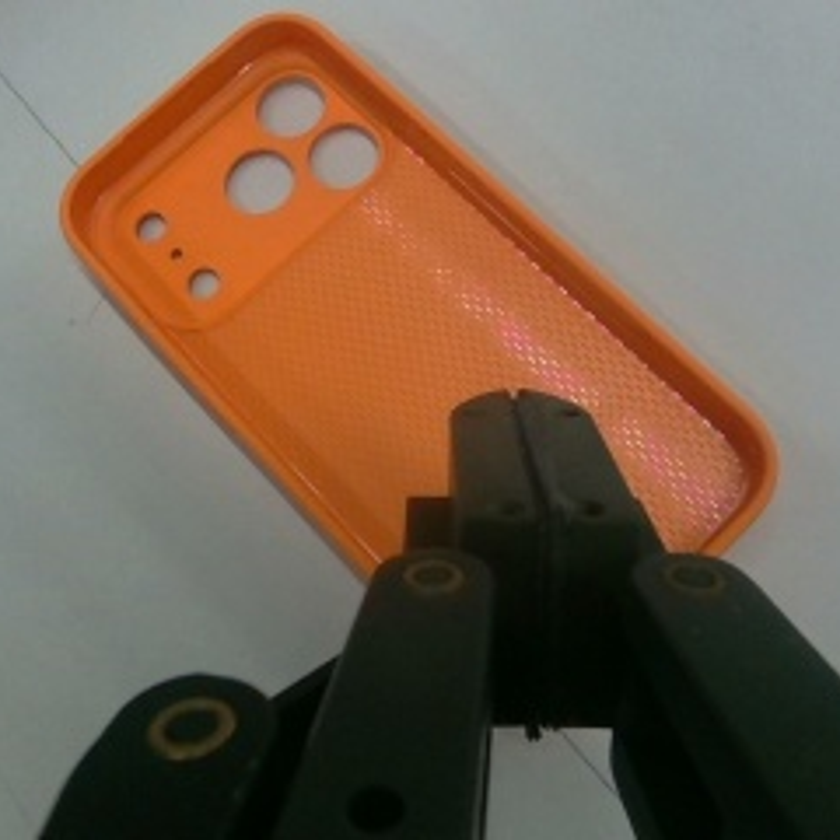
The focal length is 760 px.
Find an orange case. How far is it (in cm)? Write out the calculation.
Position in the image: (404, 299)
Edges: (286, 489), (530, 219)
Span in the image = sqrt((530 - 286)^2 + (489 - 219)^2) = 364 px
Real span ≈ 7.8 cm
Distance from the camera = focal length * real span / span in the image = 760 * 7.8 / 364 = 16.3 cm
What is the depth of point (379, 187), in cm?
17.4
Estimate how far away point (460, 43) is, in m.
0.182
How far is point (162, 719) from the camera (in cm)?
5.6
